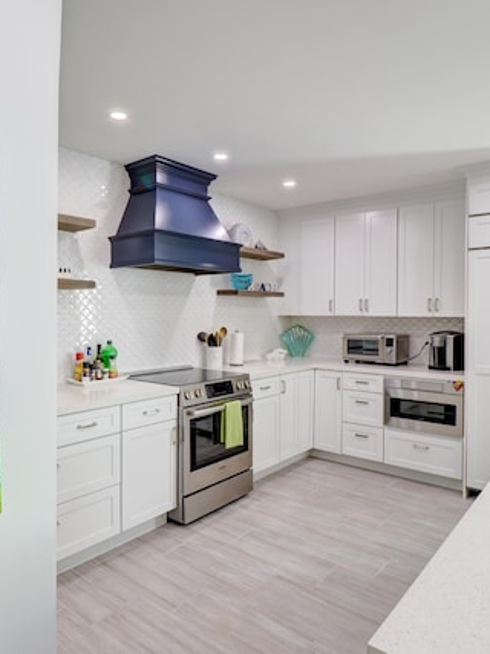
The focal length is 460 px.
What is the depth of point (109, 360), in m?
3.372
